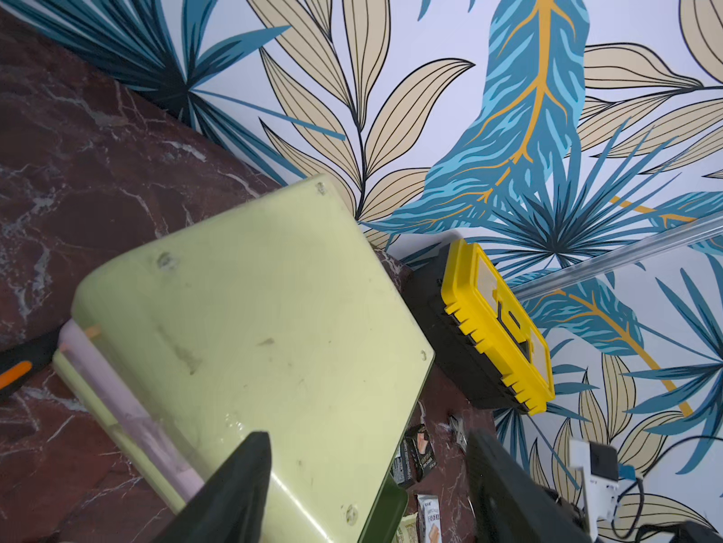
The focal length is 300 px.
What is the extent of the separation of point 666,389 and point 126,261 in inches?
35.15

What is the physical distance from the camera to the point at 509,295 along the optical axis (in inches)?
25.70

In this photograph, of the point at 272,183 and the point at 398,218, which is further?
the point at 398,218

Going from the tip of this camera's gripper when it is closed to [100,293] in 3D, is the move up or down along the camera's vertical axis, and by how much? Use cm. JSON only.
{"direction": "up", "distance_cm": 4.1}

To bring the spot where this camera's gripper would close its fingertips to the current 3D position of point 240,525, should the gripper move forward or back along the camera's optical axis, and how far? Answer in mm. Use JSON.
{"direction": "back", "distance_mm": 18}

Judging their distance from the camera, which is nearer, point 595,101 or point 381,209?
point 595,101

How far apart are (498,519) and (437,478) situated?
586mm

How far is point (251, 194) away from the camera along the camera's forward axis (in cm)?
49.8

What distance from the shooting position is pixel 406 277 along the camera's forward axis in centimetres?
72.2

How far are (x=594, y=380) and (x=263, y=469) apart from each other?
85.2 centimetres

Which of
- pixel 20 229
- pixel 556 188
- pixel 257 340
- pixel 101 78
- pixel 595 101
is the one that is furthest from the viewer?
pixel 556 188

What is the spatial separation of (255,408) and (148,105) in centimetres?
45.9

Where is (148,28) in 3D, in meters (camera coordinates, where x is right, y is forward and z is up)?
(-0.252, 0.364, 0.270)

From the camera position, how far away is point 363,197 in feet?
1.938

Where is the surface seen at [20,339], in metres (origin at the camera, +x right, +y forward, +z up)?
(-0.297, 0.271, -0.056)

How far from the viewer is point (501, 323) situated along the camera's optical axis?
0.568m

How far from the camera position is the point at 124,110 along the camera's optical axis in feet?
1.324

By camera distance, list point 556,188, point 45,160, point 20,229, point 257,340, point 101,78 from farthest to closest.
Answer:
point 556,188 > point 101,78 > point 45,160 > point 20,229 > point 257,340

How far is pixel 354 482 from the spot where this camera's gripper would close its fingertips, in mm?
116

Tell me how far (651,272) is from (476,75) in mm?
639

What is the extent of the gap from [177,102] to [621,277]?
0.974m

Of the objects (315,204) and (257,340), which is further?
(315,204)

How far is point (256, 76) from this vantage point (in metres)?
0.408

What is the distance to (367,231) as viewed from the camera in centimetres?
67.1

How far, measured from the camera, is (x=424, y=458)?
535 millimetres

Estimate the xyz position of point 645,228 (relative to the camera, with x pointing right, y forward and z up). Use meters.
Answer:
(0.643, 0.671, 0.092)

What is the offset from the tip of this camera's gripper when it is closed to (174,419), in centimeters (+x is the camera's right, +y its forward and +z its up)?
(-9.0, 4.9, -1.5)
